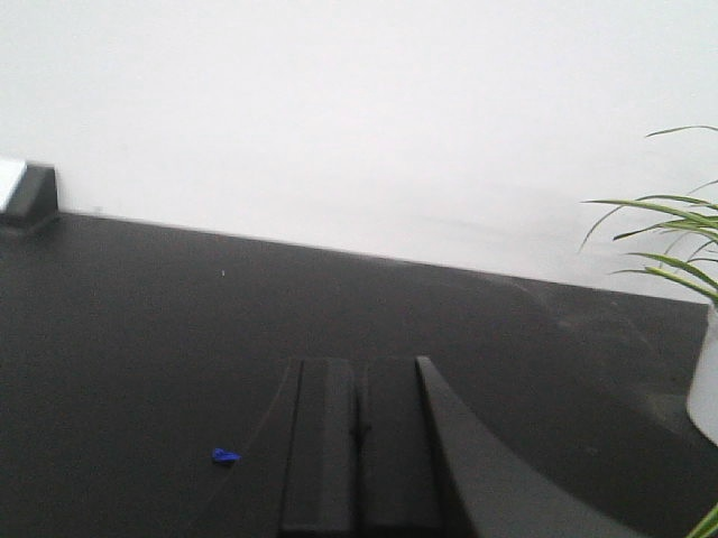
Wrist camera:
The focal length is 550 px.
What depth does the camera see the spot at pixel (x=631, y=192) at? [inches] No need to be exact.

approximately 35 inches

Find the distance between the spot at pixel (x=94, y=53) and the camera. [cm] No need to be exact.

approximately 77 centimeters

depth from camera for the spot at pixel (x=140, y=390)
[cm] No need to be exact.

approximately 53 centimeters

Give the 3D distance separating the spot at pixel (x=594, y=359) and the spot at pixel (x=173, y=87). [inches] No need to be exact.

approximately 27 inches

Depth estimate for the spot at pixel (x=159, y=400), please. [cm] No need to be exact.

approximately 53 centimeters

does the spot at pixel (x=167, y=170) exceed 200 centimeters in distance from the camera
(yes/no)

no

